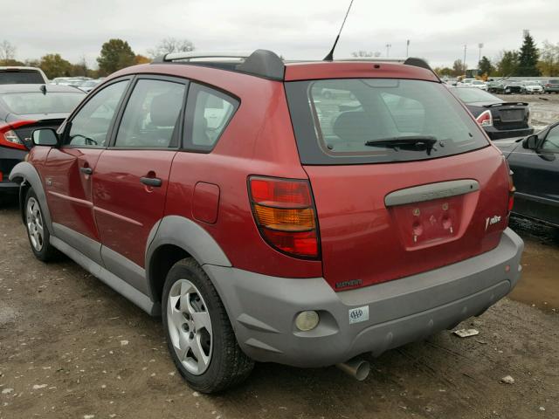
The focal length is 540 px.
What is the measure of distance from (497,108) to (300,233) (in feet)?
28.5

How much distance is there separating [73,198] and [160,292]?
1281 mm

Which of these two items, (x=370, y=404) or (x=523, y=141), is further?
(x=523, y=141)

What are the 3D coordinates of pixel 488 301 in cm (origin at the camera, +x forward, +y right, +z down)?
(289, 111, 49)

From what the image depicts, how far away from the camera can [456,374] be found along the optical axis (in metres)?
3.17

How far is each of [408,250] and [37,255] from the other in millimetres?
3915

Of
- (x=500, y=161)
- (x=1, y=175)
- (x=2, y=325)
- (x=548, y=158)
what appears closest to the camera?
(x=500, y=161)

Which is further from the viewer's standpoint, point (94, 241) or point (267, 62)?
point (94, 241)

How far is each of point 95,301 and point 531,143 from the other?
446 cm

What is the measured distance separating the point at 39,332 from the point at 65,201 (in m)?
1.03

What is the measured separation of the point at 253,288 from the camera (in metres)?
2.41

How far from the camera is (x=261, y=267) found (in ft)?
7.86

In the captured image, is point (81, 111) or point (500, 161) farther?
point (81, 111)

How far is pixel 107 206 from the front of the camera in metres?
3.53

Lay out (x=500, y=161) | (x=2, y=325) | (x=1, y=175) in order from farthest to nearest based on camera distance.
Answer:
1. (x=1, y=175)
2. (x=2, y=325)
3. (x=500, y=161)

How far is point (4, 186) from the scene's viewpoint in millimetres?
6898

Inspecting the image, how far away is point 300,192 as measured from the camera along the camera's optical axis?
2342 millimetres

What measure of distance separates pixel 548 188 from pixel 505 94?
55974 millimetres

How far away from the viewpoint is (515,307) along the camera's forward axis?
4133mm

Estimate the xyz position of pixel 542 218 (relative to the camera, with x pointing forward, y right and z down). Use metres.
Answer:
(5.44, 2.64, 0.09)

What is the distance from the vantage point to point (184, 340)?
2.96 meters

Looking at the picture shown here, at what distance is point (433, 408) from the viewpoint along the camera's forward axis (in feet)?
9.25

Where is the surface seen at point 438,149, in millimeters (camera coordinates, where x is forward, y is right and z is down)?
(2793, 815, -308)
